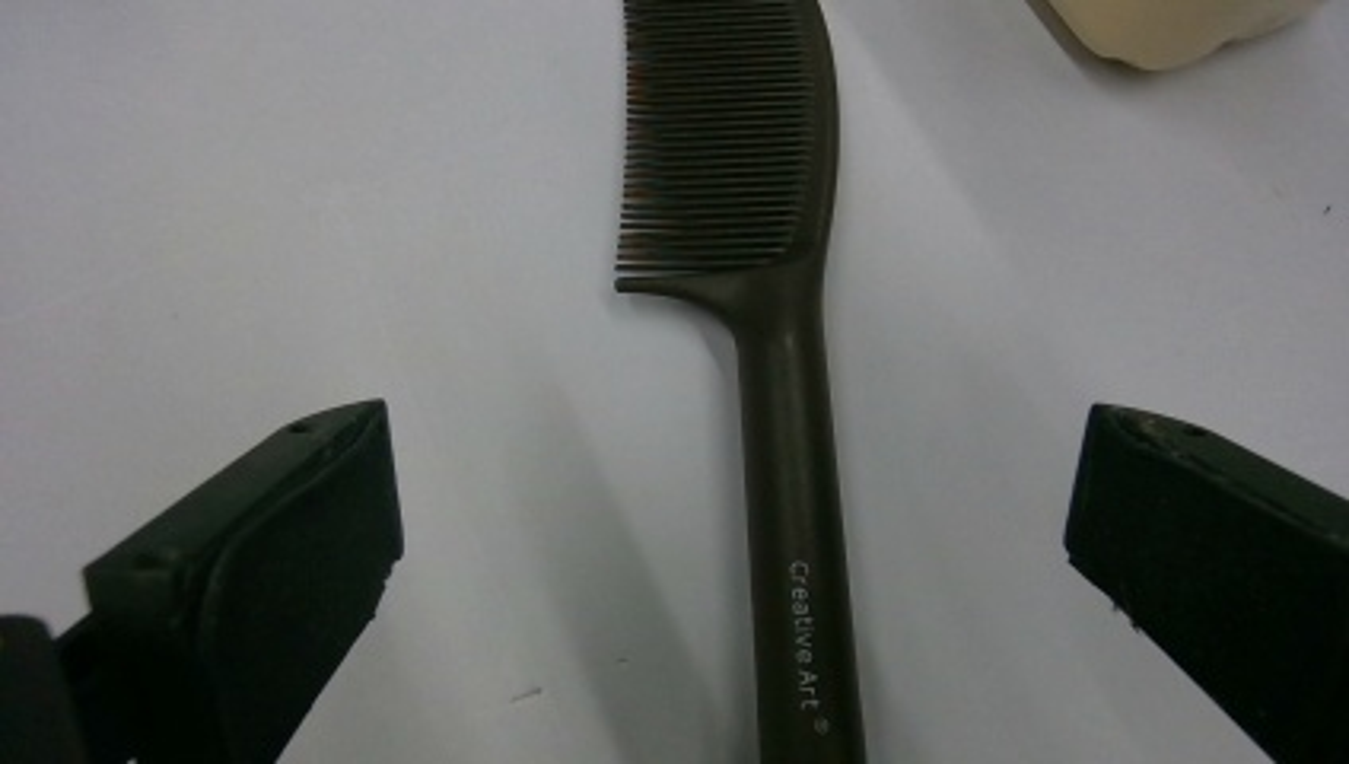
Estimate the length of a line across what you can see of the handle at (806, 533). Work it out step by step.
Actual span ≈ 1.7 cm
Opposite edges: (752, 539), (841, 530)
Span in pixels = √((841 - 752)² + (539 - 530)²) = 89 px
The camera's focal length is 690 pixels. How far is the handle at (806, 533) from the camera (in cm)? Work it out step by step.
Distance from the camera = focal length · actual span / span in pixels = 690 · 1.7 / 89 = 13.2 cm
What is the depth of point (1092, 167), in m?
0.172
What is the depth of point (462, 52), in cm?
17.4
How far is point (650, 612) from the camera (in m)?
0.140
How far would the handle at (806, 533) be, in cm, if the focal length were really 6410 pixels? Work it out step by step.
Distance from the camera = focal length · actual span / span in pixels = 6410 · 1.7 / 89 = 122.4 cm
